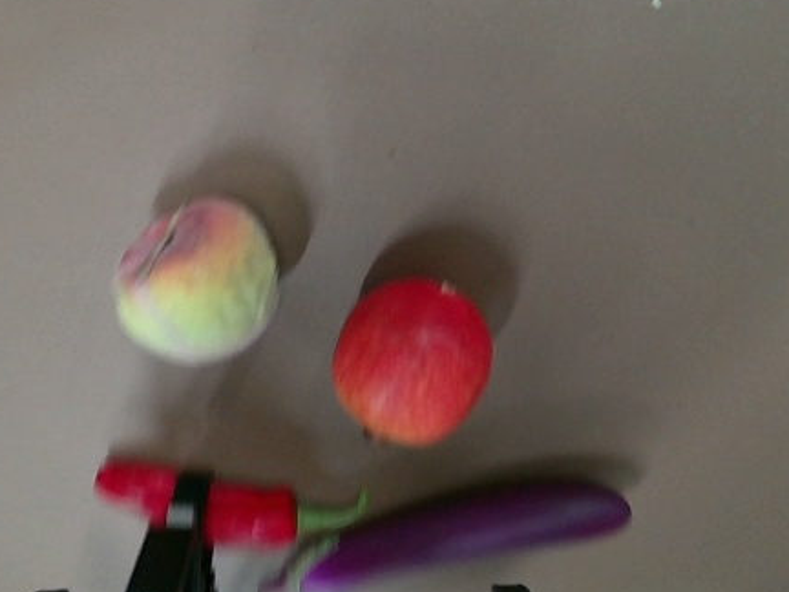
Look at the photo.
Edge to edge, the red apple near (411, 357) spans 3 in.
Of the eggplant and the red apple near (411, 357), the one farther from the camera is the eggplant.
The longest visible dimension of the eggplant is 9 in.
